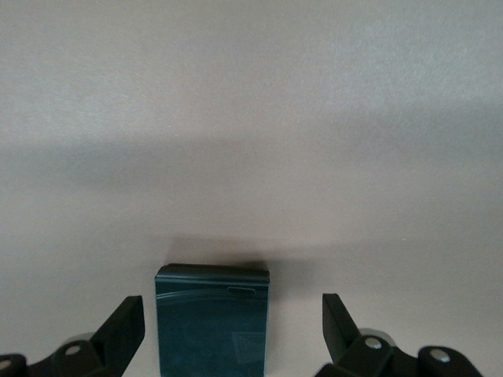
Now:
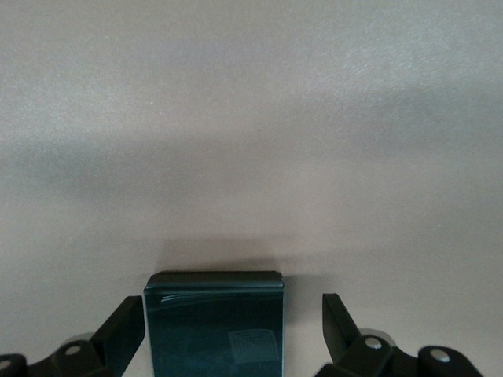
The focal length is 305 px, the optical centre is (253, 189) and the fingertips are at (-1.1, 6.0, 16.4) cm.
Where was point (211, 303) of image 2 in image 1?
[210, 294]
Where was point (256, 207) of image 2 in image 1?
[252, 206]
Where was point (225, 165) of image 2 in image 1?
[226, 167]
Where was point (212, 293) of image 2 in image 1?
[212, 285]
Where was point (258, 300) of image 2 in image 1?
[250, 294]
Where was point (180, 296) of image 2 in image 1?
[185, 288]
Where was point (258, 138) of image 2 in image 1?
[255, 145]
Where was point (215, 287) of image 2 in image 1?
[215, 279]
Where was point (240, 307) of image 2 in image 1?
[235, 300]
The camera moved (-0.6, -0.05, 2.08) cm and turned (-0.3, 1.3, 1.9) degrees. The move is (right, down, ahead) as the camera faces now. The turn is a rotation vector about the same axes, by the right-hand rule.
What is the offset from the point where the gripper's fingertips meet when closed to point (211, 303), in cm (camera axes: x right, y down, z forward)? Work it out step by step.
Same point in image 1: (210, 294)
Lens distortion: small
Corrected for the turn = (210, 294) rotated by (0.3, -1.3, -1.9) degrees = (206, 294)
Disparity in y = 294 - 303 = -9 px, too small to triangulate
Estimated depth ~ 15.0 cm
Right of the camera = (x - centre x) * depth / focal length = (211 - 253) * 15.0 / 305 = -2.1 cm
Down from the camera = (y - centre y) * depth / focal length = (303 - 189) * 15.0 / 305 = 5.6 cm
From the fingertips = (right, down, depth) - fingertips = (-2.1, 5.6, 15.0) - (-1.1, 6.0, 16.4) = (-1.0, -0.4, -1.4) cm
Between the fingers? yes
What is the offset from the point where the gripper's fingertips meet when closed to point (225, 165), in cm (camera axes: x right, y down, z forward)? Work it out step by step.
Same point in image 1: (226, 167)
Lens distortion: small
Corrected for the turn = (226, 167) rotated by (0.3, -1.3, -1.9) degrees = (218, 166)
Disparity in x = 218 - 225 = -7 px, too small to triangulate
Estimated depth ~ 15.1 cm
Right of the camera = (x - centre x) * depth / focal length = (225 - 253) * 15.1 / 305 = -1.4 cm
Down from the camera = (y - centre y) * depth / focal length = (165 - 189) * 15.1 / 305 = -1.2 cm
From the fingertips = (right, down, depth) - fingertips = (-1.4, -1.2, 15.1) - (-1.1, 6.0, 16.4) = (-0.3, -7.2, -1.3) cm
Between the fingers? no
